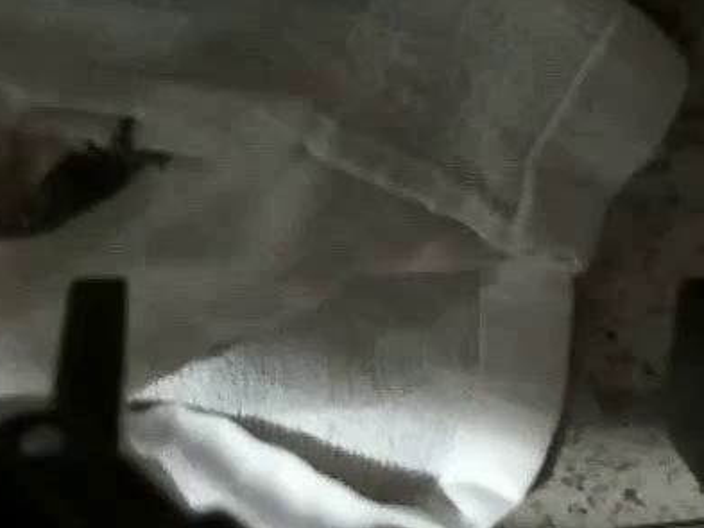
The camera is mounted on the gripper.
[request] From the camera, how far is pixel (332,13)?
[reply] Measured from the camera, pixel (332,13) is 18.4 cm away.
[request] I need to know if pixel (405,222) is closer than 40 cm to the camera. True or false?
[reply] True
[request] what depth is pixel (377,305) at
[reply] In this image, the depth of pixel (377,305) is roughly 25.0 cm.
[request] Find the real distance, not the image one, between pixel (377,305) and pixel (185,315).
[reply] Straight-line distance, pixel (377,305) to pixel (185,315): 4.5 cm.
